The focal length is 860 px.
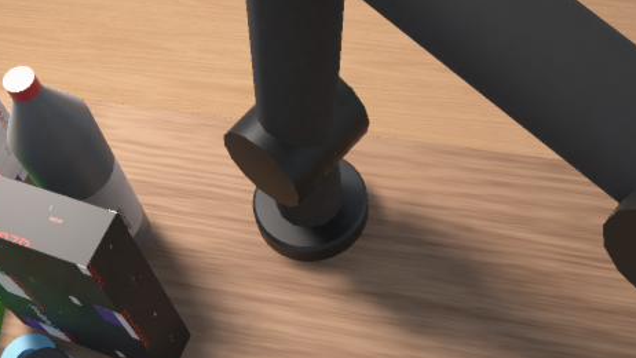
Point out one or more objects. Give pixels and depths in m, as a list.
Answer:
- box (51, 262): 0.728 m

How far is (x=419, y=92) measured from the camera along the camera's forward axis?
1.907m

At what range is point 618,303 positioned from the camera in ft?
3.123

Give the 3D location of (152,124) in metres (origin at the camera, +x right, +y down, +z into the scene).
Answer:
(-0.222, -0.072, 1.139)

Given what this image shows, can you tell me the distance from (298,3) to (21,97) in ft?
0.999

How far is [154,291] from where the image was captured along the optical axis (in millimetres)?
847

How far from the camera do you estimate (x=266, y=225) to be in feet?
3.292

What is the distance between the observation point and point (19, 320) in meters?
0.990

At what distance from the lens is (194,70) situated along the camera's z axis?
199.9cm

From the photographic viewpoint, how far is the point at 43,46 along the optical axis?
82.07 inches

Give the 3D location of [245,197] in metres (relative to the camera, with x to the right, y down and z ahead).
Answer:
(-0.090, 0.023, 1.067)

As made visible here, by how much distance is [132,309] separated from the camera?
0.810 meters
